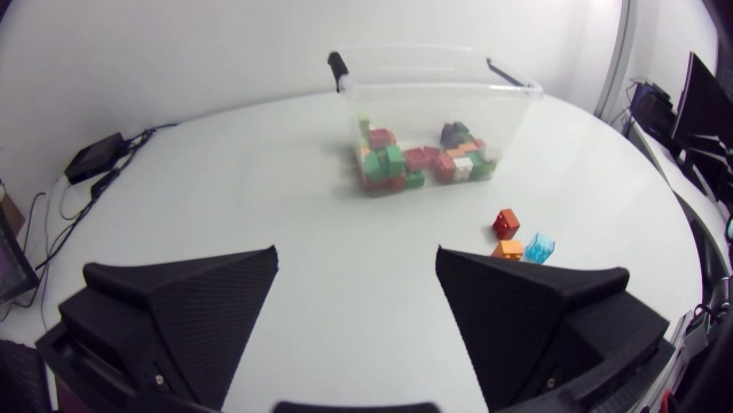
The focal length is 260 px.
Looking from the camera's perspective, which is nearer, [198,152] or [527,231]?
[527,231]

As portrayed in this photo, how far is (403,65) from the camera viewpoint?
401 millimetres

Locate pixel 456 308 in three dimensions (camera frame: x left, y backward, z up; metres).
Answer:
(-0.038, -0.085, -0.045)

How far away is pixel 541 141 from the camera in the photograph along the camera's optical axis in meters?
0.494

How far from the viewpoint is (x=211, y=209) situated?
371 millimetres

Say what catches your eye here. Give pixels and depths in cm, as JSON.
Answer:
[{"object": "container", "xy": [435, 85], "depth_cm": 24.9}, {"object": "light blue brick", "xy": [540, 243], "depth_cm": 27.0}]

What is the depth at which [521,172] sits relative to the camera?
41.6cm

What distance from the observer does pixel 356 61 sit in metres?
0.382

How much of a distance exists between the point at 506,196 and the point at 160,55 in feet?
2.743

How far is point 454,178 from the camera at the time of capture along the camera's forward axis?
0.385 meters

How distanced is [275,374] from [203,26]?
0.695m

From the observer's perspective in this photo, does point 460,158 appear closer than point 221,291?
No

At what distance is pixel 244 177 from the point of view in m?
0.424

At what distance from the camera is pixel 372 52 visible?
0.378 metres

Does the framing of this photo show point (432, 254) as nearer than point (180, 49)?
Yes

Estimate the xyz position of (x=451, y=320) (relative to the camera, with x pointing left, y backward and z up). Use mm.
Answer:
(-105, -243, -146)

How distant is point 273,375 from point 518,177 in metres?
0.479

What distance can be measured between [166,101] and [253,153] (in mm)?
383
